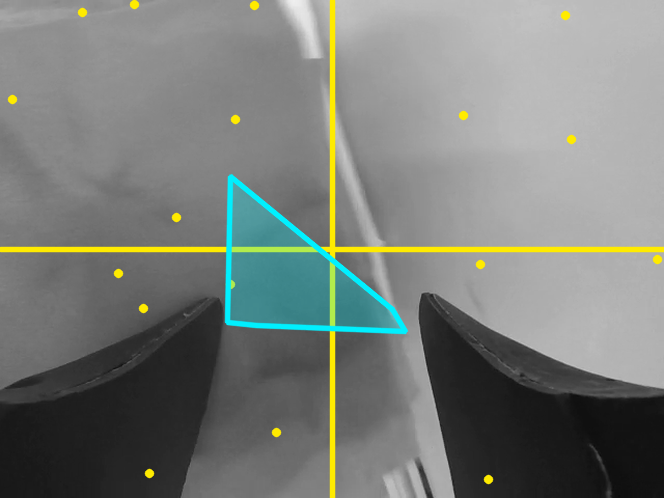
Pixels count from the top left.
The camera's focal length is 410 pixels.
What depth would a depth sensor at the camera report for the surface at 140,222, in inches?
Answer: 5.6 inches
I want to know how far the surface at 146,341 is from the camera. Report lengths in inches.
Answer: 3.9 inches
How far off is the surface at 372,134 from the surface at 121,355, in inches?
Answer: 6.3 inches
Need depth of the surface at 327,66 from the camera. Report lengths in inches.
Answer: 8.5 inches
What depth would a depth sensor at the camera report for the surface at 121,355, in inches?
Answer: 3.6 inches
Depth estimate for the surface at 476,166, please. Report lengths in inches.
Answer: 6.6 inches
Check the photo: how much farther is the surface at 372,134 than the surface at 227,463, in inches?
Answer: 2.2 inches
